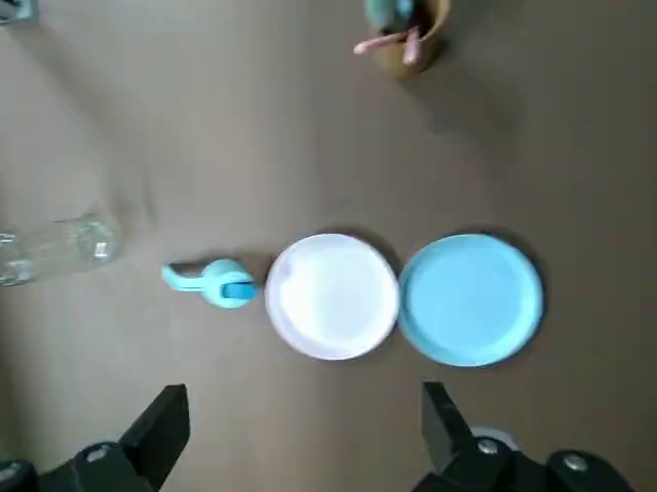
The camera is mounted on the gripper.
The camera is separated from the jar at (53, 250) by 60.5 cm.
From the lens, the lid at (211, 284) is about 53.6 cm away.
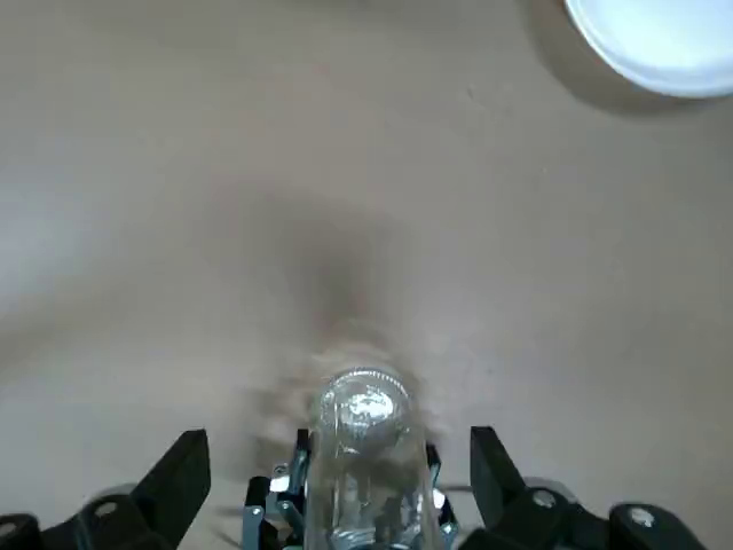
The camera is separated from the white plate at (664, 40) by 26.4 cm.
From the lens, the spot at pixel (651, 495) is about 37.8 cm away.
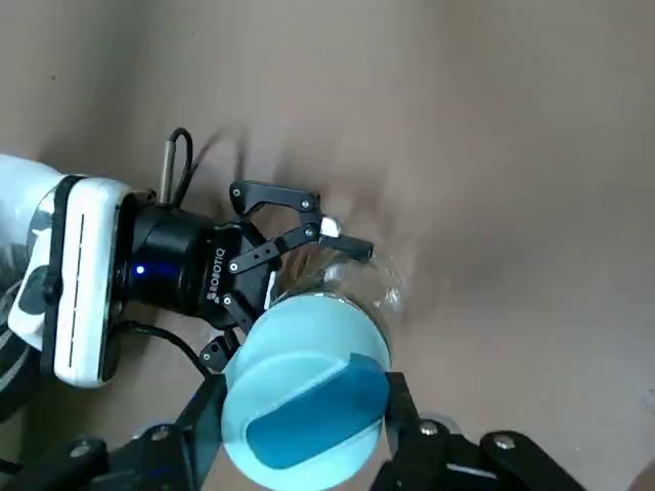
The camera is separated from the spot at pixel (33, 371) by 31.0 cm.
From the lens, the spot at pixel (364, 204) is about 33.0 cm away.
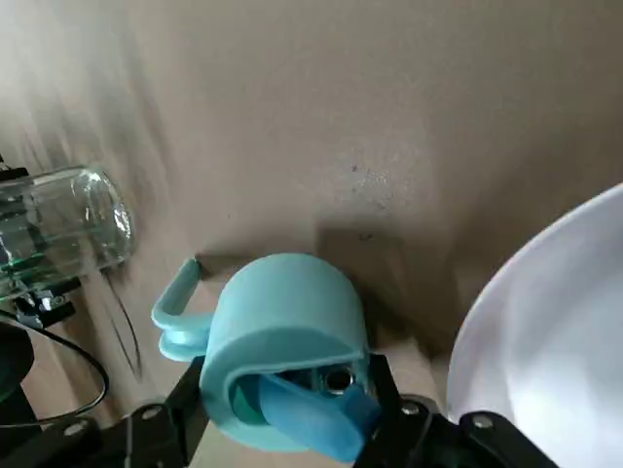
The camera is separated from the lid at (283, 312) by 11.9 cm.
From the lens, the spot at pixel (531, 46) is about 9.8 cm away.
